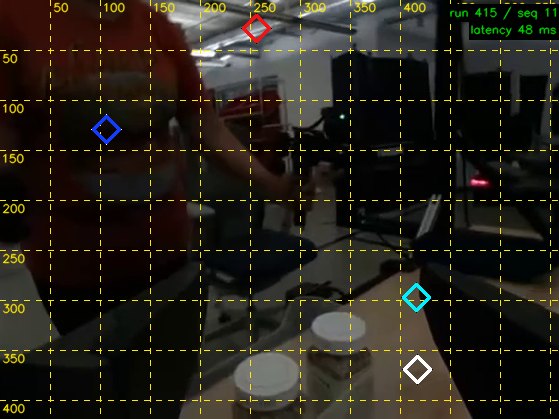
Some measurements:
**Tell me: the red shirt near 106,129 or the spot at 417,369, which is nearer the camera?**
the spot at 417,369

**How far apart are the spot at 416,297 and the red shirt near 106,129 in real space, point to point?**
around 60 cm

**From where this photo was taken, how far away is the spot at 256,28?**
around 506 cm

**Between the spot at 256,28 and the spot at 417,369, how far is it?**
around 535 cm

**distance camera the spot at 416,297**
around 59 cm

